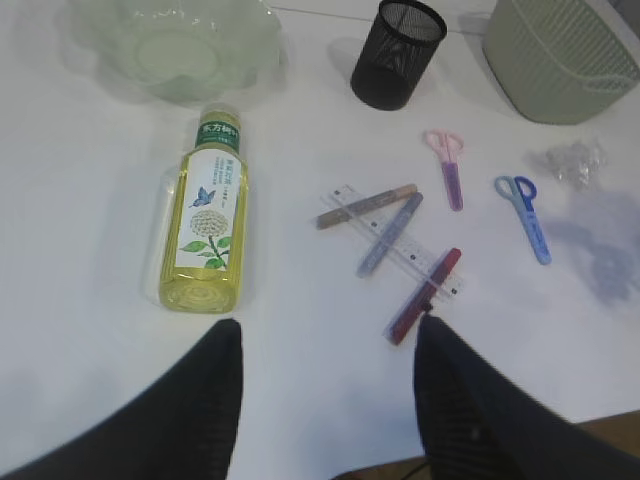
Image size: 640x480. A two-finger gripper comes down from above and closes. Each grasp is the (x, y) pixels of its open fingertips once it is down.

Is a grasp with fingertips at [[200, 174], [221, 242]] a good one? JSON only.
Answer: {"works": false, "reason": "too_narrow"}

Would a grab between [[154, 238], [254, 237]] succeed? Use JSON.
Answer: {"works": true}

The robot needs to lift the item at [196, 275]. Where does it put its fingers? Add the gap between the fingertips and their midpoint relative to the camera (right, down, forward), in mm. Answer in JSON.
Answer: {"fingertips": [[165, 187], [256, 201]], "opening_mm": 79, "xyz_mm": [-95, -26, 433]}

